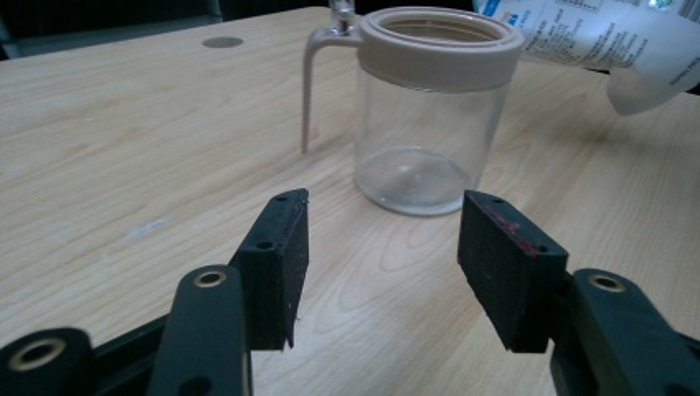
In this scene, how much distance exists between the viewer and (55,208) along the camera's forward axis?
19.9 cm

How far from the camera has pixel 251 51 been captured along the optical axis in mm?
424

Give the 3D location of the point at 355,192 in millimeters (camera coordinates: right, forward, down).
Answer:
(3, 220, -4)

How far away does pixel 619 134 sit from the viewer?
0.294 meters

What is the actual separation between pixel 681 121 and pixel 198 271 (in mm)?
419

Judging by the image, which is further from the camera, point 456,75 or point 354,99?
point 354,99

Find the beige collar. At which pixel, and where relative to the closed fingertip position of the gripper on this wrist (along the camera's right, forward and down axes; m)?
(441, 45), offset (0.028, 0.035, -0.071)

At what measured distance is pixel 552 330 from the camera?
0.236 feet

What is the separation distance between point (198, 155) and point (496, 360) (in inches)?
8.46

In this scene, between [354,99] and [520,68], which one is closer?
[354,99]

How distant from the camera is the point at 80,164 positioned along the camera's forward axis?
233mm

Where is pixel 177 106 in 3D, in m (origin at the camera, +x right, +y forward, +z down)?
(-0.147, 0.304, -0.078)

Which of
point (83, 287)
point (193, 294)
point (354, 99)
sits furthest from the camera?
point (354, 99)

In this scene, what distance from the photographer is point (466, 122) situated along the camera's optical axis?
17.0 centimetres

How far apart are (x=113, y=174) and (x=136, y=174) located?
0.014 meters

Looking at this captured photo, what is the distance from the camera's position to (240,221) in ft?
0.645

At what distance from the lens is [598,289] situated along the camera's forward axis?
63mm

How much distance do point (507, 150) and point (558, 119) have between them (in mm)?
88
